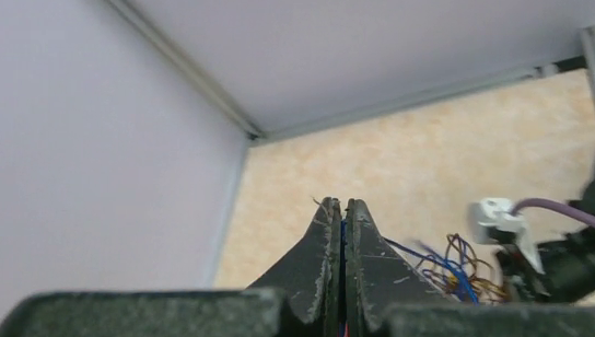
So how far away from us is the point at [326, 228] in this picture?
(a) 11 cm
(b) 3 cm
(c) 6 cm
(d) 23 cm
a
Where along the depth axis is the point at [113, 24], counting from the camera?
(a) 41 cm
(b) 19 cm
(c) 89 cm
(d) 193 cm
c
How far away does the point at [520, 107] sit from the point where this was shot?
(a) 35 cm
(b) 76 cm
b
